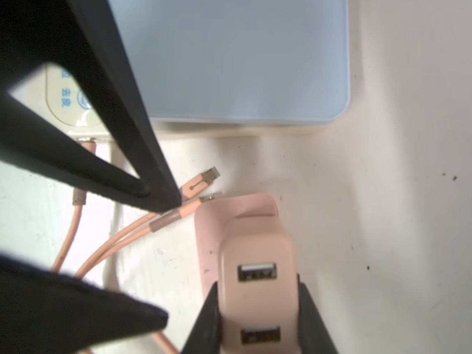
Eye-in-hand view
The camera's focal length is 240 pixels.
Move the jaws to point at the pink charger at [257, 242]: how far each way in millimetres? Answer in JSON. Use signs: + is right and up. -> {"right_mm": -1, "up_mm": 32}
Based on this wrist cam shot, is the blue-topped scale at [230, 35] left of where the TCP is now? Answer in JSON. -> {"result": true}
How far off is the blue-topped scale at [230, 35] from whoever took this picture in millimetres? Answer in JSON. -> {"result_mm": 118}
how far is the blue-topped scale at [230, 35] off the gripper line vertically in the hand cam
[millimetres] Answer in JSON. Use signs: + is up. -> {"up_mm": 87}
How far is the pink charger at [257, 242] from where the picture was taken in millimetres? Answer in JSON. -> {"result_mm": 75}
